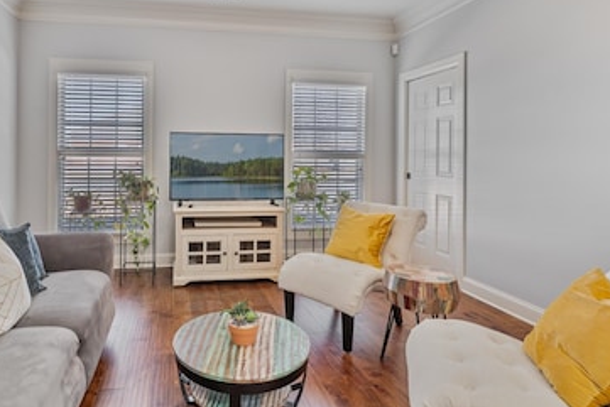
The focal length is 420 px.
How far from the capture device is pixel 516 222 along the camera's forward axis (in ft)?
11.2

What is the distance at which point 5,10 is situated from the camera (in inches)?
123

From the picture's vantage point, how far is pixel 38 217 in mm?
3740

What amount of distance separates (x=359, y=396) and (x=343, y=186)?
2693 millimetres

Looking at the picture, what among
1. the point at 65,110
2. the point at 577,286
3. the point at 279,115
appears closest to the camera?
the point at 577,286

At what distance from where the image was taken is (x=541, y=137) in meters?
3.15

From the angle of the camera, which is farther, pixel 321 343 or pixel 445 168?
pixel 445 168

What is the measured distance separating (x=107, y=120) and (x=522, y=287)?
12.3 ft

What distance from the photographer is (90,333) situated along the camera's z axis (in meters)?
1.96

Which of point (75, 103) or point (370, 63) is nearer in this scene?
point (75, 103)

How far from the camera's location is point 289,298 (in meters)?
2.99

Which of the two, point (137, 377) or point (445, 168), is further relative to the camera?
point (445, 168)

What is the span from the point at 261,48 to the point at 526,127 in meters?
2.46

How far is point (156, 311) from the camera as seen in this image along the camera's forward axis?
125 inches

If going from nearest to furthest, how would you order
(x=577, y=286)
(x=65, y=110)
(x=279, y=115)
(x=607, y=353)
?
(x=607, y=353) < (x=577, y=286) < (x=65, y=110) < (x=279, y=115)

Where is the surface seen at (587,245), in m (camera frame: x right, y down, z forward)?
(1.65, 0.22, 2.94)

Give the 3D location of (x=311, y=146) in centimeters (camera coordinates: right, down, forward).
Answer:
(3, -64, 459)

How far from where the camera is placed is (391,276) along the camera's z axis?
2563 mm

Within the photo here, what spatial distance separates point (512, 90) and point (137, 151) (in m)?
3.25

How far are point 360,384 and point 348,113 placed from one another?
2.97 meters

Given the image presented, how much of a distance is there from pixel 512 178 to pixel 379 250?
3.84ft

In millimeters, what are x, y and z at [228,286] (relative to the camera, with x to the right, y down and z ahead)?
(-731, 728, 3892)

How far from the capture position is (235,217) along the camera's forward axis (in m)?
4.06
